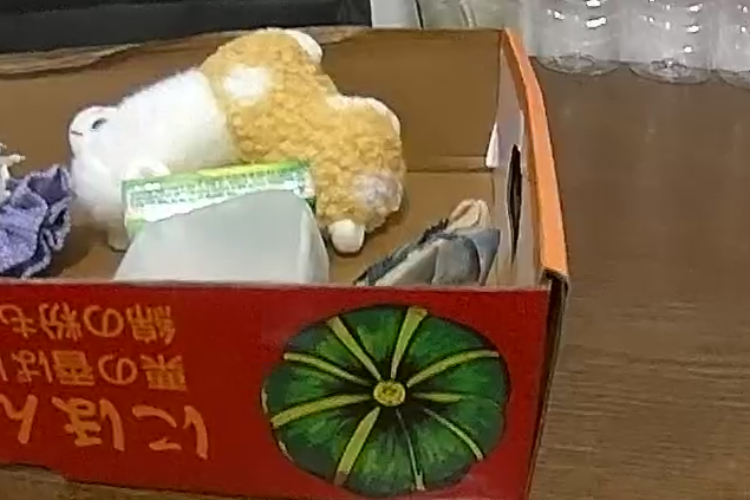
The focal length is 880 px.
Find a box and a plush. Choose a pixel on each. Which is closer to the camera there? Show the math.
Box: pixel (358, 396), depth ≈ 21.0 cm
Plush: pixel (259, 102), depth ≈ 34.6 cm
Compare the depths: 21.0 < 34.6
Closer: box
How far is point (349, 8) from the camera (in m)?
0.519
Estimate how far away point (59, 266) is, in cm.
36.9
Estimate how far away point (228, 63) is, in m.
0.357
